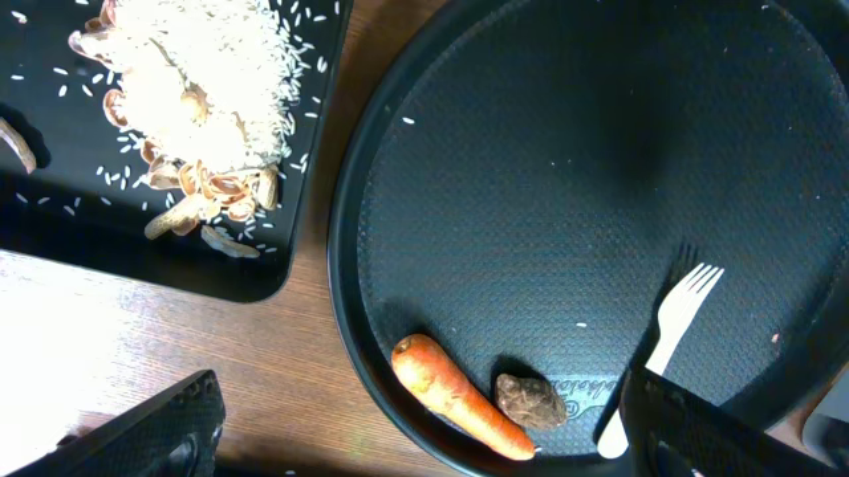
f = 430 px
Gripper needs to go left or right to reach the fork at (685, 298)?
right
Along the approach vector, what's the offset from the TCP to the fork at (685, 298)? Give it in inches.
6.9
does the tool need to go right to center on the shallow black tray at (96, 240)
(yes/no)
no
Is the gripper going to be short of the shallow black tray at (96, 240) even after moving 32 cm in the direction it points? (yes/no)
no
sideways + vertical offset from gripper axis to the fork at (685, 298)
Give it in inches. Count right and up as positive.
7.0, -3.7
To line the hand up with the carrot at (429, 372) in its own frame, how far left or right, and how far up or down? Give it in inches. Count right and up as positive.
0.1, -4.4
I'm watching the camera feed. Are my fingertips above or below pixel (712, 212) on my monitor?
below
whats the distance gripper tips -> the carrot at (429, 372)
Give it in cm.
16.9
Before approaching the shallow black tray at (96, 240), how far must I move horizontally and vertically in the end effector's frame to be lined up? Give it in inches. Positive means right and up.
-7.3, -1.4
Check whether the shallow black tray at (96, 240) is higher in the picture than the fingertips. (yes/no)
yes
